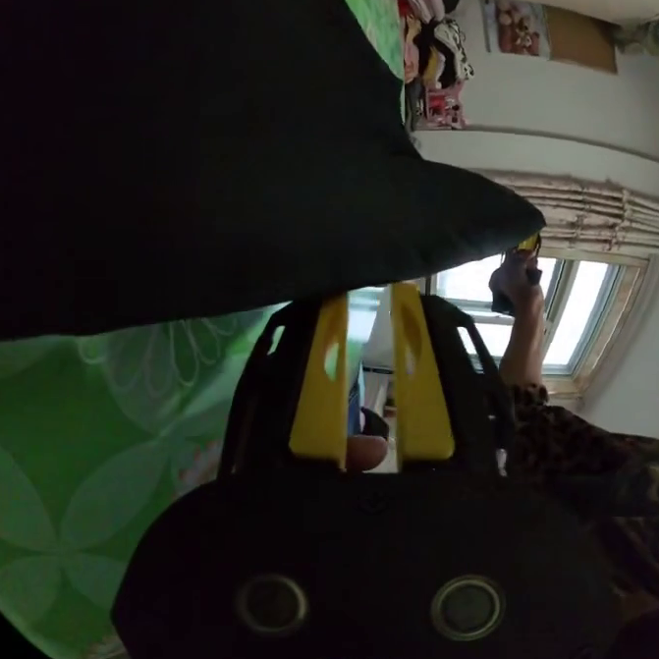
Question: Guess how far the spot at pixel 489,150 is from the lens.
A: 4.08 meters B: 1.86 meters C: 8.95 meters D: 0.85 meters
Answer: B: 1.86 meters

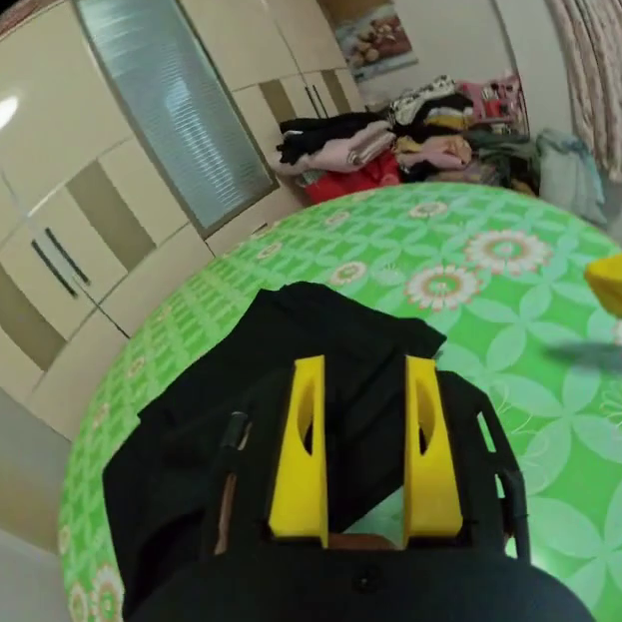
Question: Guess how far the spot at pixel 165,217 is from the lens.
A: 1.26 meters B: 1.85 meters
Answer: A: 1.26 meters

